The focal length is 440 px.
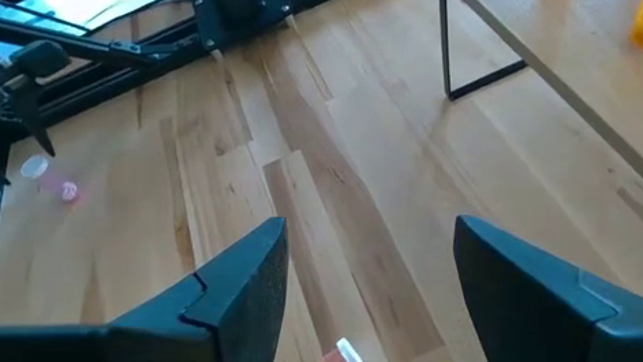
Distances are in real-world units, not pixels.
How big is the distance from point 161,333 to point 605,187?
394mm

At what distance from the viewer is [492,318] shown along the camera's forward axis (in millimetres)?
87

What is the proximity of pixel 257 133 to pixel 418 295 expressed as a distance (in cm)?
24.7

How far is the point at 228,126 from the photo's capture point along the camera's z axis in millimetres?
505

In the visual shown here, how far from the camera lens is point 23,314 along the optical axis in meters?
0.440

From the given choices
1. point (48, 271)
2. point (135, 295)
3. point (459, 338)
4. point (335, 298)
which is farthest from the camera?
point (48, 271)

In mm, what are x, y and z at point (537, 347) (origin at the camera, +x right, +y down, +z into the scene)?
(35, 27, 72)

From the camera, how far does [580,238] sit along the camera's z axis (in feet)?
1.105

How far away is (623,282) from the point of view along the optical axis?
1.029 feet

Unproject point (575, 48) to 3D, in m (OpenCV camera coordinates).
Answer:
(0.150, -0.078, 0.251)

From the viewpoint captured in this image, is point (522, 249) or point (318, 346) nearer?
point (522, 249)

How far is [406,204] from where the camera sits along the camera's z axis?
39.3 centimetres

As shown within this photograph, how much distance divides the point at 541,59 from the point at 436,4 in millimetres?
305

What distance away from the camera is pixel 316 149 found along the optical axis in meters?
0.453

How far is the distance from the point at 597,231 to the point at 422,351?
0.538 feet

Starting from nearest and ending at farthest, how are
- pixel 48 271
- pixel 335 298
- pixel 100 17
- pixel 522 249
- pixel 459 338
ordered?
1. pixel 522 249
2. pixel 459 338
3. pixel 335 298
4. pixel 48 271
5. pixel 100 17

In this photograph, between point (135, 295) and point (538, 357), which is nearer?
point (538, 357)

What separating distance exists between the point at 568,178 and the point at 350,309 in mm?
212

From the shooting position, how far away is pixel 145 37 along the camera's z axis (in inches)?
24.82

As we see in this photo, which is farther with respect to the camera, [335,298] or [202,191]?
[202,191]

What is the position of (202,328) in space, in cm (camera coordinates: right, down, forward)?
(-1.5, 1.9, 5.8)

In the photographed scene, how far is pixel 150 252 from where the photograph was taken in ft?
1.439

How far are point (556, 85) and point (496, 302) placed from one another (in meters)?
0.208
